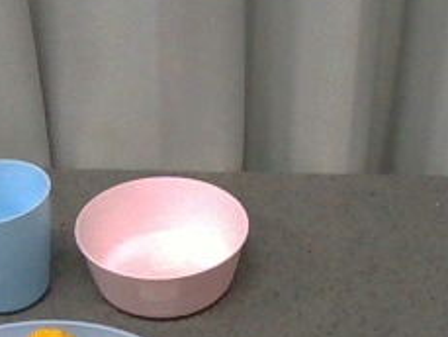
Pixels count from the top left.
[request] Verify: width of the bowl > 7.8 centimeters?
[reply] yes
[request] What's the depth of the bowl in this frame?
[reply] 58.6 centimeters
